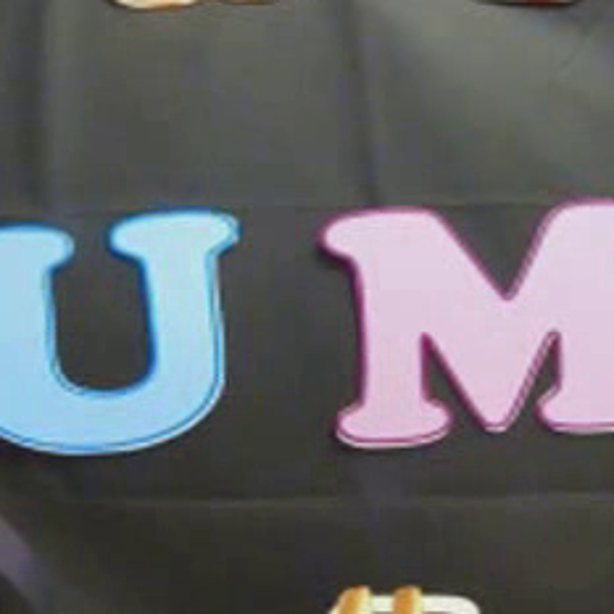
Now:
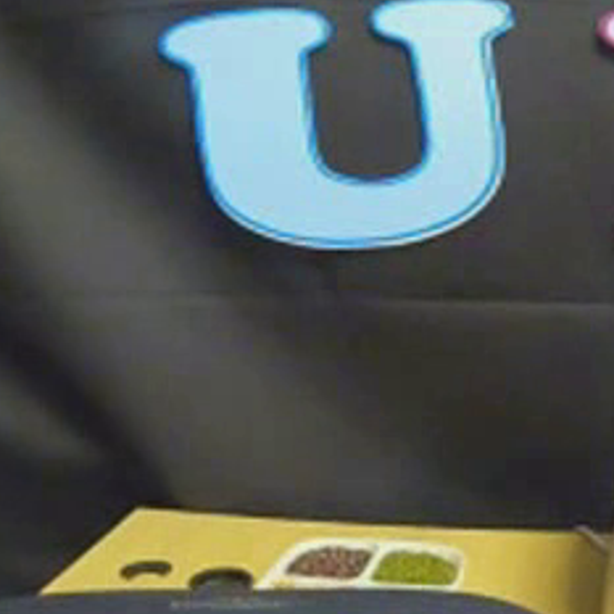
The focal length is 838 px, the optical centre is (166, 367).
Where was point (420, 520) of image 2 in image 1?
out of view
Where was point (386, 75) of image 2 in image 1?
[120, 291]
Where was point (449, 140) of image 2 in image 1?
[175, 353]
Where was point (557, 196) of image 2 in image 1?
[276, 401]
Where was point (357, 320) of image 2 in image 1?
[95, 516]
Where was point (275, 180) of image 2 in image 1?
[20, 392]
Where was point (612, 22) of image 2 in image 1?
[333, 230]
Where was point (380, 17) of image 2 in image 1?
[119, 234]
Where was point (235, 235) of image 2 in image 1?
out of view
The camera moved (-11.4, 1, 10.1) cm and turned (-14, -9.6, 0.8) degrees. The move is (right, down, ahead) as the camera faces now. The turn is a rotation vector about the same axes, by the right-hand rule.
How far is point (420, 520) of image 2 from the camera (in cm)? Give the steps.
Match in image 1: out of view, so can't triangulate
Depth by eye: about 84.6 cm
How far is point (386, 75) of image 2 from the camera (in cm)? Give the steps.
Match in image 1: (120, 291)
Lens distortion: too large to triangulate
Depth by eye: about 72.6 cm
